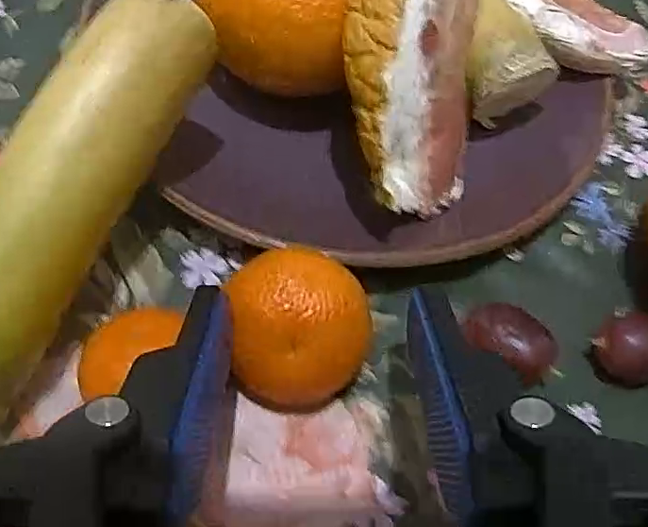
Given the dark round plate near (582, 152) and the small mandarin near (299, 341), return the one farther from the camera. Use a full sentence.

Of the dark round plate near (582, 152) and the small mandarin near (299, 341), the one with the larger depth is the dark round plate.

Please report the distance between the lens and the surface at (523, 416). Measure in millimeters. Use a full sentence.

The camera depth at the surface at (523, 416) is 81 mm.

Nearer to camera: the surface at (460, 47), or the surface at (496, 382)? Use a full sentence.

Weighing the surface at (460, 47) against the surface at (496, 382) for camera distance, the nearer is the surface at (496, 382).

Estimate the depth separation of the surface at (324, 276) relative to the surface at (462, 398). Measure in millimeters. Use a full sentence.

From the camera, the surface at (324, 276) is more distant than the surface at (462, 398) by 44 mm.

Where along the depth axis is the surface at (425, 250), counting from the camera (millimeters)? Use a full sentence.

The camera depth at the surface at (425, 250) is 150 mm.

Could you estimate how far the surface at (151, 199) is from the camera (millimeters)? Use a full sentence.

The camera sees the surface at (151, 199) at a depth of 162 mm.

